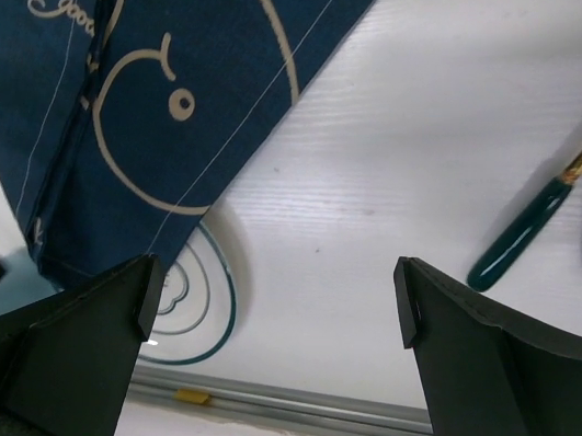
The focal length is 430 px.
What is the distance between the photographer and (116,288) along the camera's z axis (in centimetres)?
12.1

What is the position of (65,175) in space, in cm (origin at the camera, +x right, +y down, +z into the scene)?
(-15.7, -2.9, 29.9)

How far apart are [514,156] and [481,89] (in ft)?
0.13

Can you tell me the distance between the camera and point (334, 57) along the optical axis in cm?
23.2

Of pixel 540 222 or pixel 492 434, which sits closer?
pixel 492 434

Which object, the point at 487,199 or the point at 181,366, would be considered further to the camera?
the point at 181,366

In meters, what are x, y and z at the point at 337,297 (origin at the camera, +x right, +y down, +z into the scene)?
(0.032, 0.056, 0.305)

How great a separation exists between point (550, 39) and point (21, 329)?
0.23 m

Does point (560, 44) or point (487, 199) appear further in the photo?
point (487, 199)

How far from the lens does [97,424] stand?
110 millimetres

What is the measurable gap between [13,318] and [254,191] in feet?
0.66

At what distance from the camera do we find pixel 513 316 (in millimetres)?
93

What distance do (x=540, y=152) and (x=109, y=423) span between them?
0.742ft

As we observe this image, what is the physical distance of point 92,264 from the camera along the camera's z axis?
341mm

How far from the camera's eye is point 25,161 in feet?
0.97

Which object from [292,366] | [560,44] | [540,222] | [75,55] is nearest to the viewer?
[560,44]

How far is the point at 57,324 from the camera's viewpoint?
9.1 cm

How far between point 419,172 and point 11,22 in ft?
0.92

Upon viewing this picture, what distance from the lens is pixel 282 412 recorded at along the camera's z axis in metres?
0.39

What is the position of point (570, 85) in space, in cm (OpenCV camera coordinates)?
(13.5, -6.4, 20.4)

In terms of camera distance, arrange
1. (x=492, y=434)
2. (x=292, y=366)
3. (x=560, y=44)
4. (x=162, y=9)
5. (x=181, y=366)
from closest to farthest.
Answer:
(x=492, y=434)
(x=560, y=44)
(x=162, y=9)
(x=292, y=366)
(x=181, y=366)

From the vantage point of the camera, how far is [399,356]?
31.2 cm

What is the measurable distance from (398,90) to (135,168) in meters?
0.18
